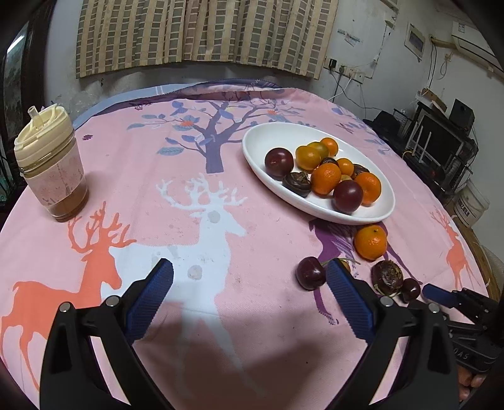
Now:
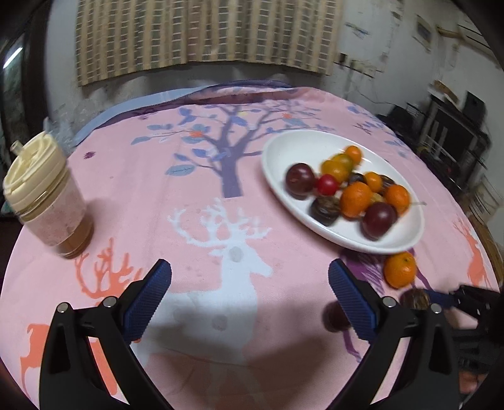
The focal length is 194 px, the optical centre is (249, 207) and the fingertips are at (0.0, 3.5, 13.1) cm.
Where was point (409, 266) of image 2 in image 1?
[378, 237]
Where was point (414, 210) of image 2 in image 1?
[387, 193]
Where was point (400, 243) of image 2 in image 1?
[369, 216]
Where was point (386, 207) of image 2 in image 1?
[355, 184]
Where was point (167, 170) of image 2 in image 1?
[158, 150]
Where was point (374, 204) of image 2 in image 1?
[343, 182]
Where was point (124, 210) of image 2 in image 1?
[117, 180]
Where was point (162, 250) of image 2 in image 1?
[148, 212]
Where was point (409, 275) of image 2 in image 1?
[379, 247]
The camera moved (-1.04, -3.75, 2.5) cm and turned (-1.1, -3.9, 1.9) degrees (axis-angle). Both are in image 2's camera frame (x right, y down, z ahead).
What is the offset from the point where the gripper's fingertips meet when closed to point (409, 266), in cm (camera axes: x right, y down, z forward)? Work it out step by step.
Same point in image 1: (378, 237)
Lens distortion: too large to triangulate
Depth by eye ≈ 14.5 cm
Right of the camera ≈ 16.9 cm
Down from the camera ≈ 6.2 cm
From the fingertips = (right, down, depth) - fingertips = (16.9, 6.2, 14.5) - (0.0, 3.5, 13.1) = (16.9, 2.7, 1.4) cm
Would closing now pinch that exact spot? no
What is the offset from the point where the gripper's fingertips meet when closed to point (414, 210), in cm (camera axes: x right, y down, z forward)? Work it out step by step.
Same point in image 1: (387, 193)
Lens distortion: too large to triangulate
Depth by eye ≈ 21.3 cm
Right of the camera ≈ 24.9 cm
Down from the camera ≈ 0.4 cm
From the fingertips = (right, down, depth) - fingertips = (24.9, 0.4, 21.3) - (0.0, 3.5, 13.1) = (24.9, -3.1, 8.2) cm
Would closing now pinch that exact spot? no
